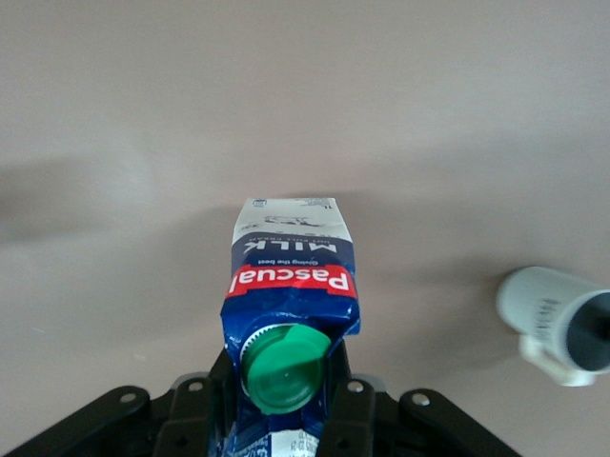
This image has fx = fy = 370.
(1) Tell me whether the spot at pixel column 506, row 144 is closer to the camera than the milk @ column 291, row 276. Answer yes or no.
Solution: No.
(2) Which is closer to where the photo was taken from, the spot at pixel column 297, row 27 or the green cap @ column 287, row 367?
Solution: The green cap @ column 287, row 367.
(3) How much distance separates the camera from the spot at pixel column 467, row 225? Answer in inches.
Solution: About 16 in.
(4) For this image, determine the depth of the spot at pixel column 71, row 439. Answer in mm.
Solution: About 91 mm.
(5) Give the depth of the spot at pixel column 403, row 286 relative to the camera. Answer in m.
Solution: About 0.41 m.
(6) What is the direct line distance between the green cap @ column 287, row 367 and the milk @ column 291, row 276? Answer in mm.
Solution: About 35 mm.
